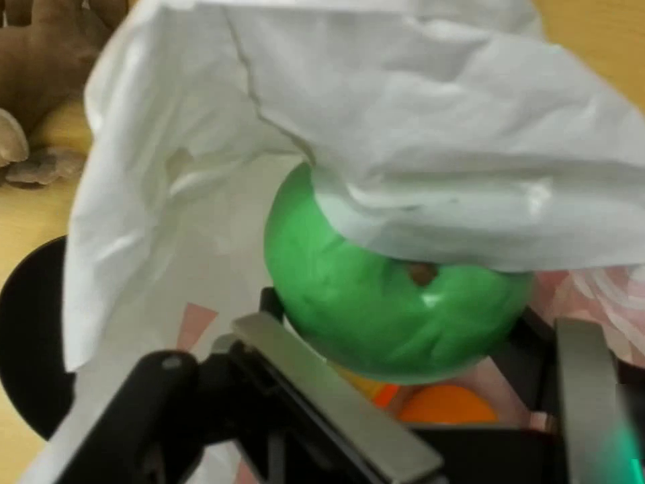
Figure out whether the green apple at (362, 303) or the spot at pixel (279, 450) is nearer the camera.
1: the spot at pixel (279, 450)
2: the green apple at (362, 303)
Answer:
1
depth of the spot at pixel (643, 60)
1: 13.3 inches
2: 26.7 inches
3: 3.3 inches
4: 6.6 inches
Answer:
1
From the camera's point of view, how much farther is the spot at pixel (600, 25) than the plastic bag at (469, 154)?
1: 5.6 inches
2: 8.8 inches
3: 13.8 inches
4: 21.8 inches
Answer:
2
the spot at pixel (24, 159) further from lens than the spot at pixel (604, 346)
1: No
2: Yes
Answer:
2
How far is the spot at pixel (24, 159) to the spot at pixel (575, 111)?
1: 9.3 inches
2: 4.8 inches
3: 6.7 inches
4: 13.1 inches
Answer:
4
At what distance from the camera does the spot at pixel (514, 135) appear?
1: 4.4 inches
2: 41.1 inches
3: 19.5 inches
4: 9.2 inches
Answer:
1
